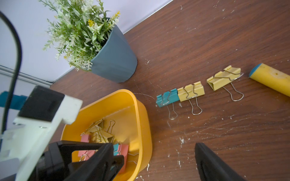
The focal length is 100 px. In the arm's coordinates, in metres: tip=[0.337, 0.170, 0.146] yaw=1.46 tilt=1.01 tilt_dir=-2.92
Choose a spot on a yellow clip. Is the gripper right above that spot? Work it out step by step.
Yellow clip: pixel (191, 91)
Where the gripper would land: (180, 148)
Gap right in the picture ≈ 0.039 m
Gap up in the picture ≈ 0.097 m
Picture right, in the arm's axes = (cos(yaw), sin(yaw)) = (cos(1.46), sin(1.46)) = (0.111, 0.994)
Picture up, in the arm's axes = (-sin(yaw), cos(yaw)) = (-0.994, 0.111)
Move = gap right × picture right + gap up × picture up = 0.039 × (0.111, 0.994) + 0.097 × (-0.994, 0.111) = (-0.092, 0.050) m
Target = tip + move = (0.337, 0.170) + (-0.092, 0.050) = (0.245, 0.220) m
Length of the move = √((-0.092)² + 0.050²) = 0.105 m
Lined up (within 0.02 m)? 0.105 ≥ 0.02, so no
